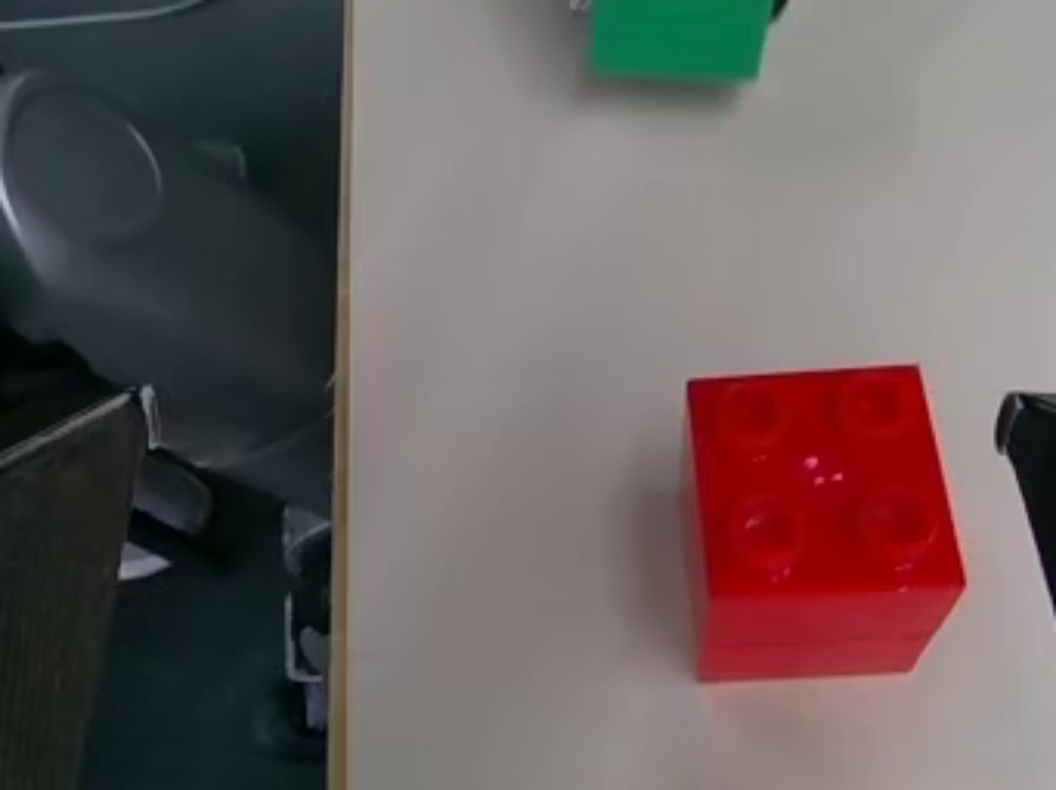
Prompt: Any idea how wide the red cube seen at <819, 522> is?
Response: roughly 3.1 cm

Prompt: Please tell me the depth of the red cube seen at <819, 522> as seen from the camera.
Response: roughly 14.8 cm

